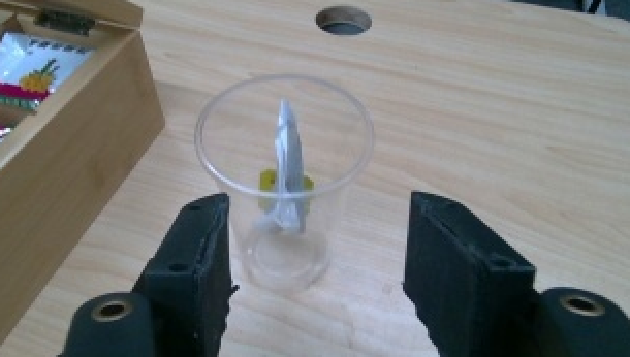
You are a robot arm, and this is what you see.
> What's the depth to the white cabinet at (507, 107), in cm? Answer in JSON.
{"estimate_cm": null}
> Depth of pixel (207, 52) from the viewer, in cm? Answer in JSON.
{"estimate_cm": 36.8}
> Does this frame include the cup? Answer in JSON.
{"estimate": true}
> So is pixel (178, 149) further from the camera than 10 cm, would you say? Answer in JSON.
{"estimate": true}
> Depth-wise, how much farther is pixel (304, 349) than the tea bag at (288, 164), in cm? Answer in JSON.
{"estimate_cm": 3.3}
